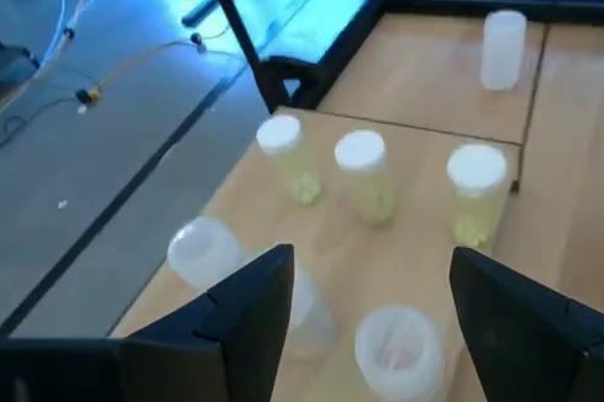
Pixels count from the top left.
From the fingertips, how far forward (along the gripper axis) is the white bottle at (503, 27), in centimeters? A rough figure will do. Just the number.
25
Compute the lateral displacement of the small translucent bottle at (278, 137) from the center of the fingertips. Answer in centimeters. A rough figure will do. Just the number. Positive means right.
-4
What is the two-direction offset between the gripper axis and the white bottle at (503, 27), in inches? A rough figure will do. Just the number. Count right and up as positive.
[+5, +3]
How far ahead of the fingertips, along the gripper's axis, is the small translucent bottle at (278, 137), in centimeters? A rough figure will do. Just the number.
13
